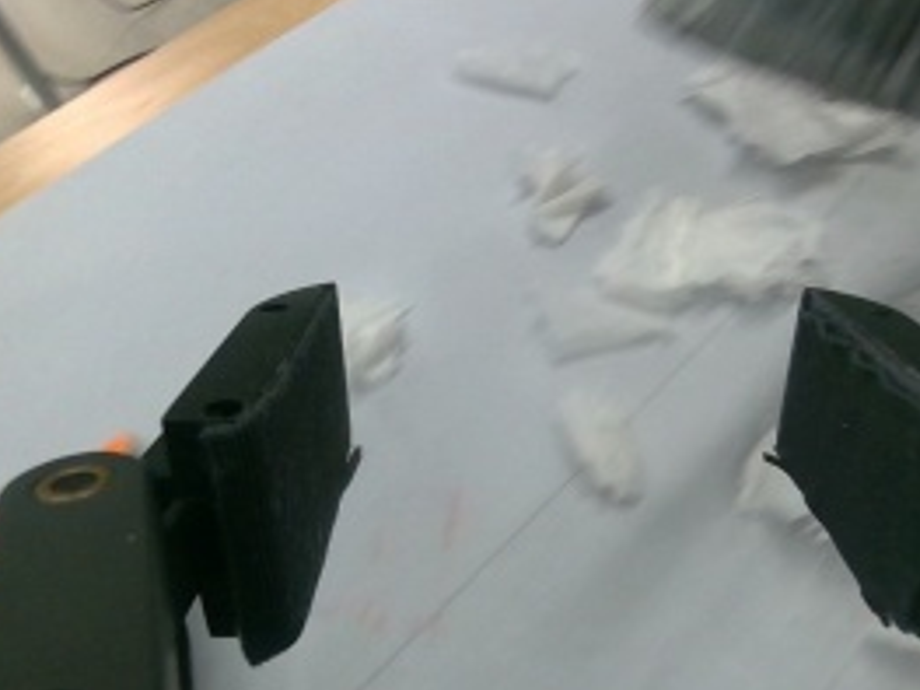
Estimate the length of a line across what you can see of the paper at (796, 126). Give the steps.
Real size: about 7.9 cm
Opposite edges: (691, 91), (873, 152)
Apparent size = sqrt((873 - 691)^2 + (152 - 91)^2) = 192 px
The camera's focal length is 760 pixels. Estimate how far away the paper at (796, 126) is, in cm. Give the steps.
Depth = focal length * real size / apparent size = 760 * 7.9 / 192 = 31.3 cm
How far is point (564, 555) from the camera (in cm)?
22.5
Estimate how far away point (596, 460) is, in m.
0.24
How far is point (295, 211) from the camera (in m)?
0.33
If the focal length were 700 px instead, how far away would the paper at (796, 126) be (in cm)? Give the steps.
Depth = focal length * real size / apparent size = 700 * 7.9 / 192 = 28.8 cm
